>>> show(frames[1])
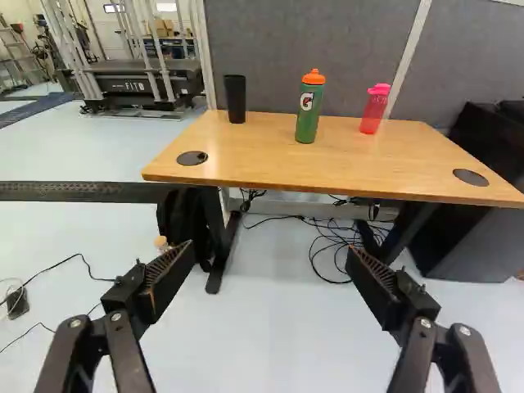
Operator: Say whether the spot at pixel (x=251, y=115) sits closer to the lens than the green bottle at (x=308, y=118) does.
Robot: Nope.
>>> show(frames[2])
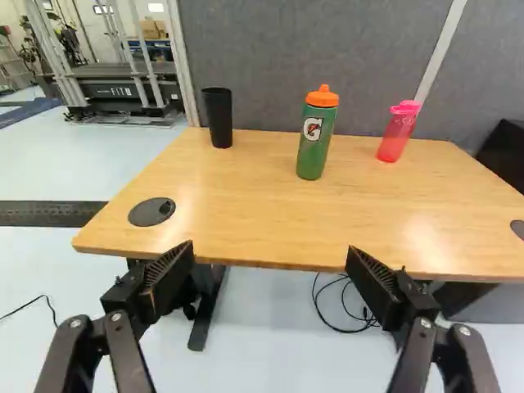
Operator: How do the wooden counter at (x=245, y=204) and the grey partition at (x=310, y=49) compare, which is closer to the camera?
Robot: The wooden counter.
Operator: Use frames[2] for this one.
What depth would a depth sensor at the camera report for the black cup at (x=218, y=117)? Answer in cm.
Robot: 57.1 centimetres.
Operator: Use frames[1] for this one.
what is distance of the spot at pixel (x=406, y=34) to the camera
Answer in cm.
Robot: 74.1 centimetres.
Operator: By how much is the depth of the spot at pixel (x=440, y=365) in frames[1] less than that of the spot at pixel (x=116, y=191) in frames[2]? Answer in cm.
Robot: 140.6 centimetres.
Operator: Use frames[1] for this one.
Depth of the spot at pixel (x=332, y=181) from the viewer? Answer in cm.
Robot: 51.0 centimetres.
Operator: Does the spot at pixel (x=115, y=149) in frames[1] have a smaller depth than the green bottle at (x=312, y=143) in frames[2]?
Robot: Nope.
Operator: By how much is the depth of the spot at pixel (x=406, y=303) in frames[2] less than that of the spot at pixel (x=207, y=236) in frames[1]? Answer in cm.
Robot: 96.9 centimetres.
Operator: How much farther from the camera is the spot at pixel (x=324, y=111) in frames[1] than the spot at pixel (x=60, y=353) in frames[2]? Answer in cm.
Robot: 86.1 centimetres.
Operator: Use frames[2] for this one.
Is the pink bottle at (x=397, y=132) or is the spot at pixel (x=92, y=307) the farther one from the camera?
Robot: The spot at pixel (x=92, y=307).
